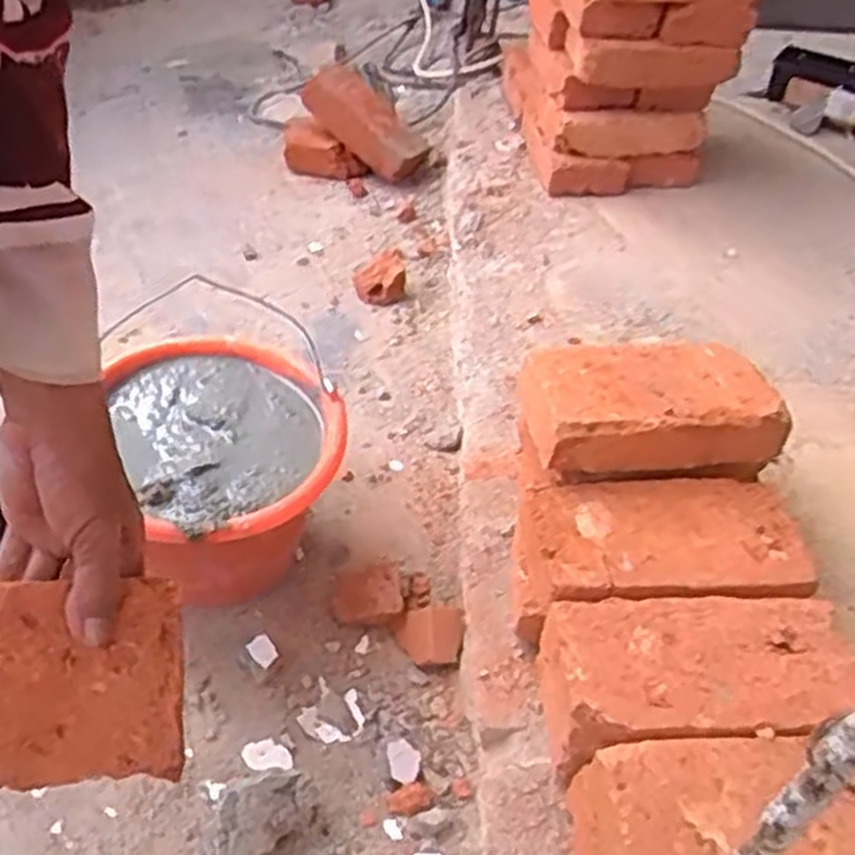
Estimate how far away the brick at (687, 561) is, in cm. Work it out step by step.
Opposite edges: (514, 569), (796, 521)
Actual span ≈ 22.0 cm
Span in the image = √((796 − 514)² + (569 − 521)²) = 286 px
Focal length ≈ 910 px
Depth = focal length × actual span ÷ span in the image = 910 × 22.0 ÷ 286 = 70.0 cm
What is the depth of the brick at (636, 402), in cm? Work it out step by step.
Opposite edges: (519, 421), (790, 414)
Actual span ≈ 21.7 cm
Span in the image = √((790 − 519)² + (421 − 414)²) = 271 px
Depth = focal length × actual span ÷ span in the image = 910 × 21.7 ÷ 271 = 72.9 cm
